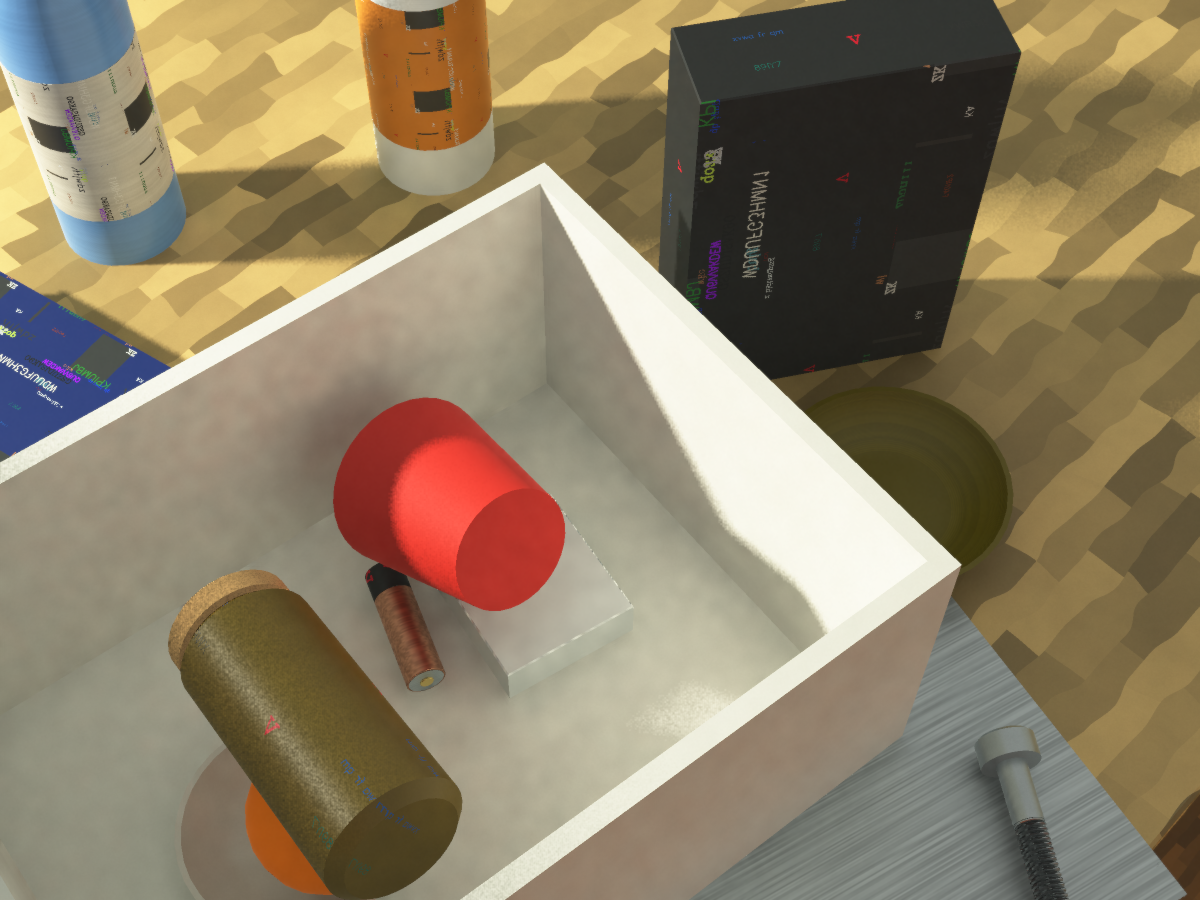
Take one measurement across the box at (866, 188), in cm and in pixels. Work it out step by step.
Actual size ≈ 17.0 cm
Endpoints: (663, 178), (982, 195)
Apparent size = √((982 - 663)² + (195 - 178)²) = 319 px
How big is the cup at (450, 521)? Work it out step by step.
Actual size ≈ 11.8 cm
Endpoints: (359, 432), (529, 597)
Apparent size = √((529 - 359)² + (597 - 432)²) = 237 px
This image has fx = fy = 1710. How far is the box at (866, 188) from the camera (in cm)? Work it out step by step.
Depth = focal length · actual size / apparent size = 1710 · 17.0 / 319 = 91.1 cm
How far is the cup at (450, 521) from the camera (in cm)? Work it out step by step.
Depth = focal length · actual size / apparent size = 1710 · 11.8 / 237 = 85.1 cm
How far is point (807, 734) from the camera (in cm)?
76.3
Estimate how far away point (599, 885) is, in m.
0.717
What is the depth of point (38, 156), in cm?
99.4
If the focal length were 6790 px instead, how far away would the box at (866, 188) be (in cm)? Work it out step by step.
Depth = focal length · actual size / apparent size = 6790 · 17.0 / 319 = 361.8 cm
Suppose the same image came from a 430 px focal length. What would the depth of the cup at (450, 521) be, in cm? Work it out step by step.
Depth = focal length · actual size / apparent size = 430 · 11.8 / 237 = 21.4 cm
